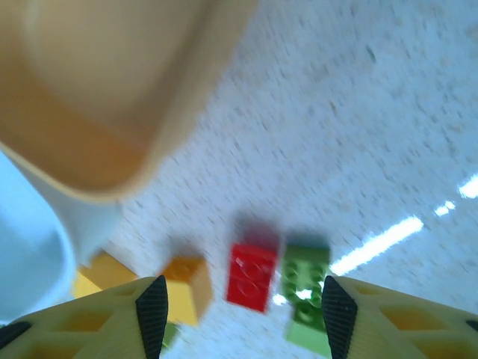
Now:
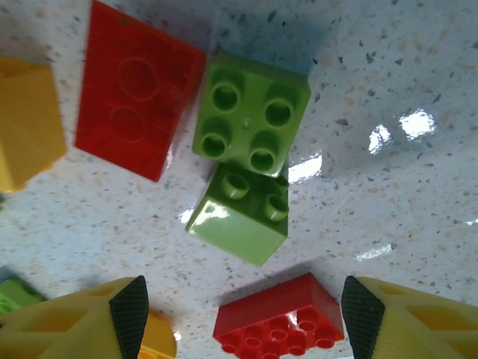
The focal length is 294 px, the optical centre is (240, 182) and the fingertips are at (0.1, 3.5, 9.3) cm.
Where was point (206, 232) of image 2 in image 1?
[296, 339]
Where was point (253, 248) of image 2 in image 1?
[323, 347]
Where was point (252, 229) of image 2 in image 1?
[320, 336]
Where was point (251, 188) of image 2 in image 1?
[315, 314]
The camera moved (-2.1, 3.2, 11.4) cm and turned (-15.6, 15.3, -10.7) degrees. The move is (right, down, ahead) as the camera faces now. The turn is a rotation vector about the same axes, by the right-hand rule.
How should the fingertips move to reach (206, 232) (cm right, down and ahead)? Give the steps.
Same point in image 1: (296, 339)
Lens distortion: small, but the parallax is too slight for a reliable depth
Estimated depth ≈ 10.3 cm
Right of the camera = (x − centre x) × depth / focal length = (206 − 240) × 10.3 / 294 = -1.2 cm
Down from the camera = (y − centre y) × depth / focal length = (232 − 182) × 10.3 / 294 = 1.8 cm
Offset = (right, down, depth) − fingertips = (-1.2, 1.8, 10.3) − (0.1, 3.5, 9.3) = (-1.3, -1.7, 1.0) cm
Would closing now pinch that exact spot? no
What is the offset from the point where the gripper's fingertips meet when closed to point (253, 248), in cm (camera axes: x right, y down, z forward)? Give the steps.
Same point in image 1: (323, 347)
Lens distortion: small
With the camera's turn undone = (323, 347) rotated by (15.6, -15.3, 10.7) degrees = (217, 255)
Shift in x = 217 − 253 = -36 px
Pixels from centre = 217 − 240 = -23 px
Depth = (focal length × move right − pixels from centre × move ahead) / shift = (294 × (-2.1) − (-23) × 11.4) / (-36) = (-617.4 − (-262.2)) / (-36) = -355.2 / (-36) = 9.9 cm
Right of the camera = (x − centre x) × depth / focal length = (253 − 240) × 9.9 / 294 = 0.4 cm
Down from the camera = (y − centre y) × depth / focal length = (248 − 182) × 9.9 / 294 = 2.2 cm
Offset = (right, down, depth) − fingertips = (0.4, 2.2, 9.9) − (0.1, 3.5, 9.3) = (0.3, -1.3, 0.6) cm
Would closing now pinch that exact spot? maybe
